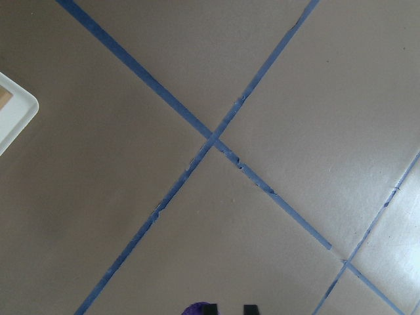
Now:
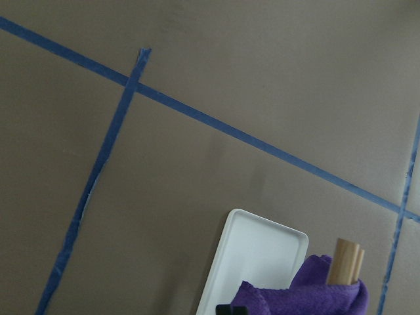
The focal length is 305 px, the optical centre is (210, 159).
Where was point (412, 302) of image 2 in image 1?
[188, 243]
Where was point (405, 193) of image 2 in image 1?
[225, 120]
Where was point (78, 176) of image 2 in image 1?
out of view
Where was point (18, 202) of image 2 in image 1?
out of view
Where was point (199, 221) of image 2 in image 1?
out of view
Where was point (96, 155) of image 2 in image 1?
out of view
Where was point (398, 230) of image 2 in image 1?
[198, 158]
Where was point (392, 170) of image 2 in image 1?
[216, 85]
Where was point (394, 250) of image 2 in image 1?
[184, 178]
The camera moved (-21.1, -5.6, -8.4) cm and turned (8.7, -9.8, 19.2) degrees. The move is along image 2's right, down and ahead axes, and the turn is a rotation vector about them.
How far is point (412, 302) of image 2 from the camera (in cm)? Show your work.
Match in image 1: (188, 243)
Lens distortion: small
Without the rotation = (188, 243) rotated by (-8.7, 9.8, -19.2) degrees = (279, 290)
Parallax in x = 279 - 412 = -133 px
Pixels from centre = 279 - 210 = 69 px
Depth = (focal length * move right - pixels from centre * move ahead) / parallax = (305 * (-21.1) - 69 * (-8.4)) / (-133) = (-6435.5 - (-579.6)) / (-133) = -5855.9 / (-133) = 44.0 cm
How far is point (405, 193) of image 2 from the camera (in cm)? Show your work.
Match in image 1: (225, 120)
Lens distortion: small
Without the rotation = (225, 120) rotated by (-8.7, 9.8, -19.2) degrees = (271, 154)
Parallax in x = 271 - 405 = -134 px
Pixels from centre = 271 - 210 = 61 px
Depth = (focal length * move right - pixels from centre * move ahead) / parallax = (305 * (-21.1) - 61 * (-8.4)) / (-134) = (-6435.5 - (-512.4)) / (-134) = -5923.1 / (-134) = 44.2 cm
